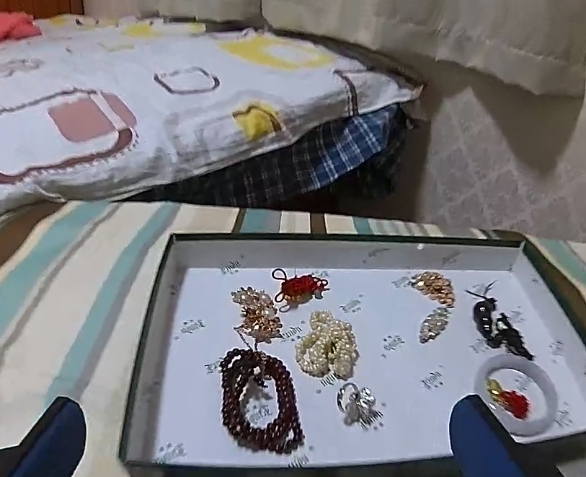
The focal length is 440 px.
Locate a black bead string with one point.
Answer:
(496, 325)

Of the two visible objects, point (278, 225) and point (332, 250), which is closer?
point (332, 250)

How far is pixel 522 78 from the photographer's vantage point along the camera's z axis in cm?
71.7

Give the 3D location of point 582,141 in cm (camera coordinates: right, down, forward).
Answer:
(58.5, -20.8, 75.0)

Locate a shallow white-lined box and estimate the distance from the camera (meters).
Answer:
(558,316), 0.323 meters

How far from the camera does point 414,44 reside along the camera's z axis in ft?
2.837

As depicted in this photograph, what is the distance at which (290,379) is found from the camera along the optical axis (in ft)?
0.920

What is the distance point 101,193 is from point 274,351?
1.242ft

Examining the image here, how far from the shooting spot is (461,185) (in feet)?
3.296

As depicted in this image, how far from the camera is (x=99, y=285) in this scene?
0.347m

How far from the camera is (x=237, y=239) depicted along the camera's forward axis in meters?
0.365

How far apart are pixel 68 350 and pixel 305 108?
62.0cm

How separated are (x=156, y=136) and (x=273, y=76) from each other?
0.996 feet

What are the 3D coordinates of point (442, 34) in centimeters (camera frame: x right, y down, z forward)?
(32.1, -44.0, 84.9)

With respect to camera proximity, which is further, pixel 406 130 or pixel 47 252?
pixel 406 130

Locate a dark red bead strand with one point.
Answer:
(262, 408)

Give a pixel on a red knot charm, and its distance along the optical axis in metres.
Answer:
(302,289), 0.351 metres

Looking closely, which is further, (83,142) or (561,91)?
(561,91)

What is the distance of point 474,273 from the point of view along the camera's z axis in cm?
39.3

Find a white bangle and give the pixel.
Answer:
(546, 392)

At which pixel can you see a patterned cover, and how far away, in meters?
(17, 123), 0.571 meters

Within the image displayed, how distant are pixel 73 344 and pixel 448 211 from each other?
95.5 cm

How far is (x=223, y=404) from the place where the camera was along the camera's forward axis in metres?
0.248
